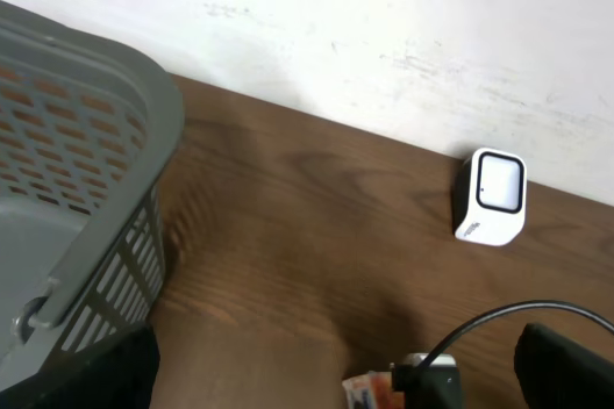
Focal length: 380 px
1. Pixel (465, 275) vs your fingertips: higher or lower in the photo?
Higher
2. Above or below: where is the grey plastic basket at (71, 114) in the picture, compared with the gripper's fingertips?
Above
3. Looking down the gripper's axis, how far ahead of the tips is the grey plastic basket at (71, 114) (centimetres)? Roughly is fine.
27cm
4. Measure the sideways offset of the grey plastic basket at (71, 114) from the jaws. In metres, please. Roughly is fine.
Left by 0.23m
